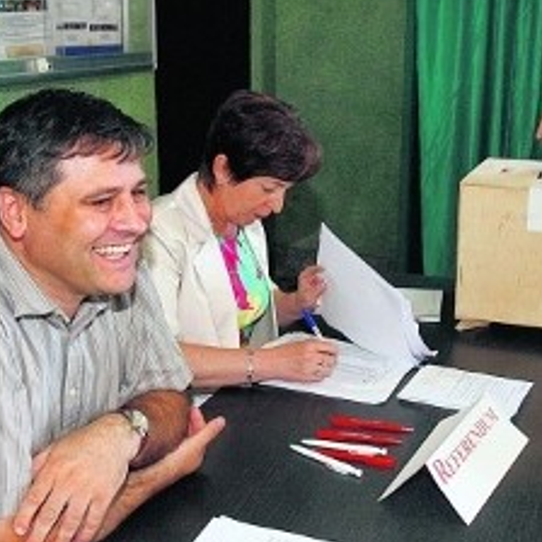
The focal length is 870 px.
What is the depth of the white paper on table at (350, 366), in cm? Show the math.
Opposite edges: (262, 346), (408, 372)
Real span across the view ≈ 25.8 cm
Span in pixels = √((408 − 262)² + (372 − 346)²) = 148 px
Distance = focal length × real span / span in pixels = 870 × 25.8 / 148 = 151.7 cm
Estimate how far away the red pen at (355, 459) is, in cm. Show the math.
Opposite edges: (314, 449), (394, 458)
Real span across the view ≈ 11.4 cm
Span in pixels = √((394 − 314)² + (458 − 449)²) = 81 px
Distance = focal length × real span / span in pixels = 870 × 11.4 / 81 = 122.4 cm
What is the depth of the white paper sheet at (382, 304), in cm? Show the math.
Opposite edges: (316, 254), (433, 355)
Real span across the view ≈ 28.4 cm
Span in pixels = √((433 − 316)² + (355 − 254)²) = 155 px
Distance = focal length × real span / span in pixels = 870 × 28.4 / 155 = 159.4 cm
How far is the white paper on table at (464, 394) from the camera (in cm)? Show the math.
Opposite edges: (406, 381), (523, 402)
Real span across the view ≈ 20.1 cm
Span in pixels = √((523 − 406)² + (402 − 381)²) = 119 px
Distance = focal length × real span / span in pixels = 870 × 20.1 / 119 = 146.9 cm
